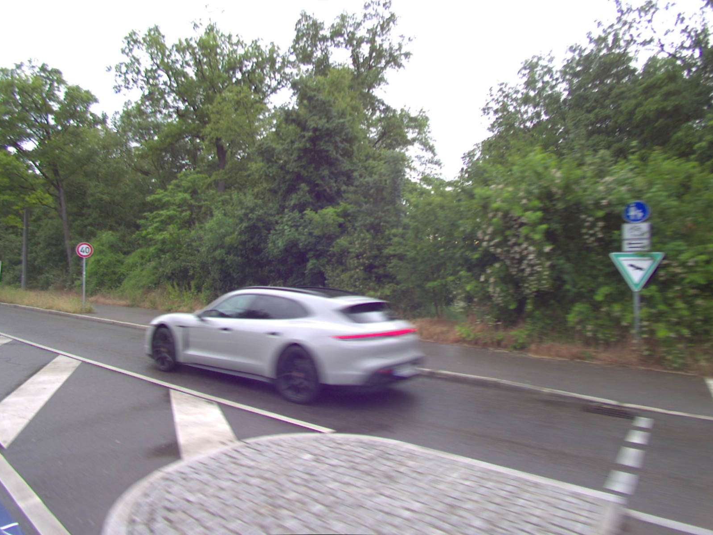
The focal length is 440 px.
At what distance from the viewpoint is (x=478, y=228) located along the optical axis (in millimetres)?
10704

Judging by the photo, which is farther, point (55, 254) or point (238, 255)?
point (55, 254)

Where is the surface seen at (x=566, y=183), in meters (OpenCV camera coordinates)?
(4.13, -1.62, 9.10)

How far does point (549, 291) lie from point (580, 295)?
153 cm

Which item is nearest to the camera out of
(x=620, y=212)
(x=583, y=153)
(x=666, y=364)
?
(x=666, y=364)

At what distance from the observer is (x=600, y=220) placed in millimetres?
9402

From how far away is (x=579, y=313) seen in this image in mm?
9707

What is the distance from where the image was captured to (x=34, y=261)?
1637 inches

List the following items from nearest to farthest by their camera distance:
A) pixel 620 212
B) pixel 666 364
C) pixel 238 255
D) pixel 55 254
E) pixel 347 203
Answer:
1. pixel 666 364
2. pixel 620 212
3. pixel 347 203
4. pixel 238 255
5. pixel 55 254

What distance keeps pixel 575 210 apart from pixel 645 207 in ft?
3.95

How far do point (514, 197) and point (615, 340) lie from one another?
11.6ft

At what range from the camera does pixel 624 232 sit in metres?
9.27

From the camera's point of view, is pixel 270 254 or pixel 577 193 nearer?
pixel 577 193

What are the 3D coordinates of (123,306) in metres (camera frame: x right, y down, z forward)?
(-12.38, 2.00, 22.83)

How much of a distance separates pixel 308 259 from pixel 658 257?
11062mm

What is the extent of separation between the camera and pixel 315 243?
1657 centimetres

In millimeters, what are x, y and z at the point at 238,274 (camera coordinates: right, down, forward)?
(-5406, 305, 19985)

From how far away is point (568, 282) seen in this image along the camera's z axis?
9.68 m

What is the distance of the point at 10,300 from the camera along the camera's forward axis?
72.9 feet

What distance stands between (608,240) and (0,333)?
14.9m

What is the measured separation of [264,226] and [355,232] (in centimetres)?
414

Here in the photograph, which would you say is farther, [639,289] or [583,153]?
[583,153]

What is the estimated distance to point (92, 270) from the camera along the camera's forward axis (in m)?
28.5
